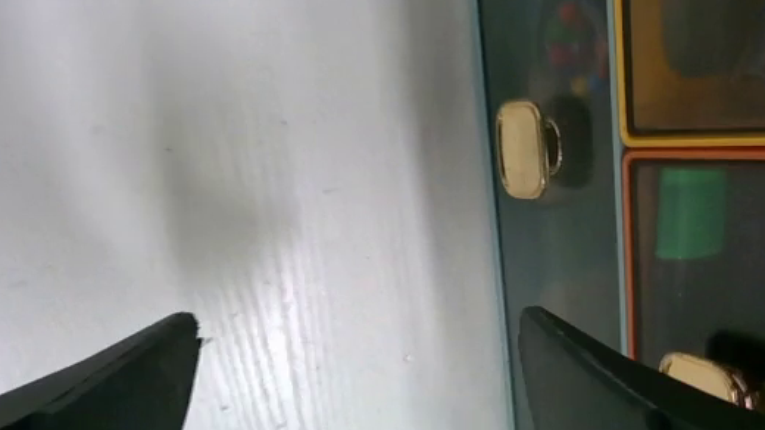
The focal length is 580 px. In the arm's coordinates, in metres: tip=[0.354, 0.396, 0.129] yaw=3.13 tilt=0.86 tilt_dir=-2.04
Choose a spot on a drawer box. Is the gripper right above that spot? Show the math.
Drawer box: at (733, 231)
Spot straight below the gripper: (254, 268)
Gap right in the image ≈ 0.109 m
Gap up in the image ≈ 0.019 m
Image right, in the arm's axes = (cos(yaw), sin(yaw)) = (cos(3.13), sin(3.13)) = (-1.000, 0.012)
Image up, in the arm's axes = (-sin(yaw), cos(yaw)) = (-0.012, -1.000)
Move = gap right × image right + gap up × image up = 0.109 × (-1.000, 0.012) + 0.019 × (-0.012, -1.000) = (-0.109, -0.018) m
Goal = tip + move = (0.354, 0.396) + (-0.109, -0.018) = (0.245, 0.378) m
Distance to move = √((-0.109)² + (-0.018)²) = 0.110 m
Lined up (within 0.02 m)? 0.110 ≥ 0.02, so no
